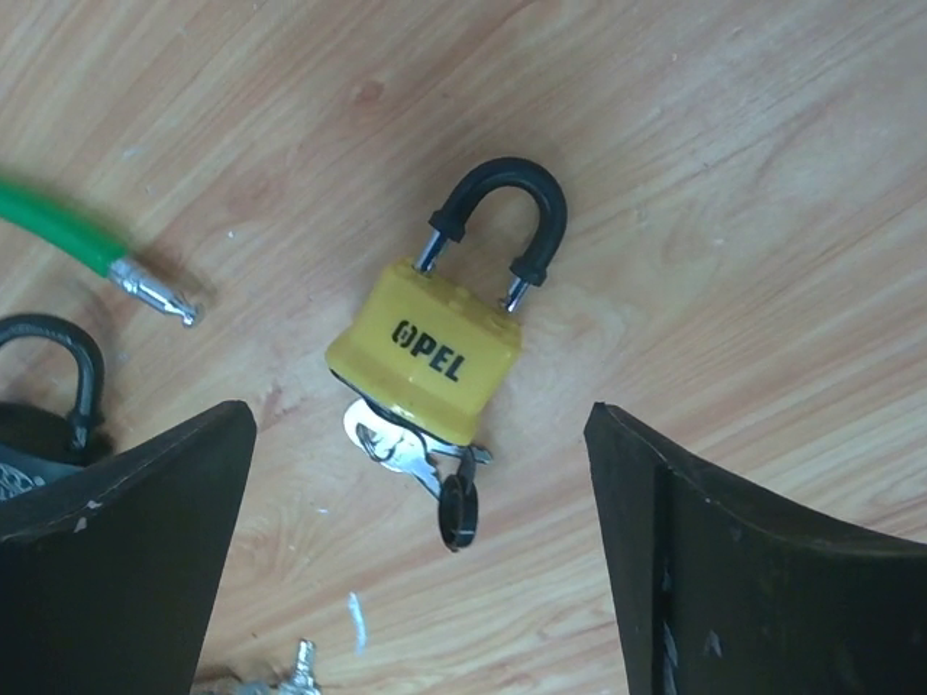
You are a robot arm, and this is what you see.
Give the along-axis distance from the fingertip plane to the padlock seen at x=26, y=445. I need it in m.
Around 0.033 metres
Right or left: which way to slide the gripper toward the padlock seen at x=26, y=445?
Left
